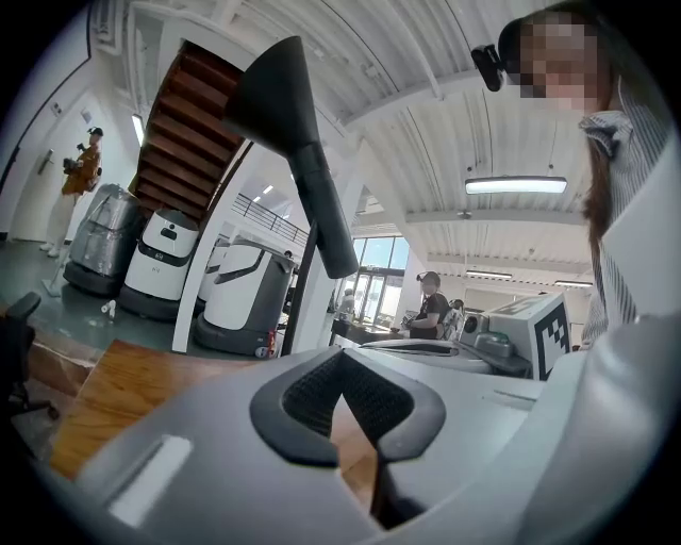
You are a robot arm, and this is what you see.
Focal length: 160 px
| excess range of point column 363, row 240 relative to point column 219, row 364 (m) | 8.30 |
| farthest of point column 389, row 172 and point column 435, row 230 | point column 435, row 230 |
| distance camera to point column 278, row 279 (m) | 1.49 |
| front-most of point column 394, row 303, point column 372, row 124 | point column 372, row 124 |
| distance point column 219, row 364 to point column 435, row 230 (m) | 3.75 |
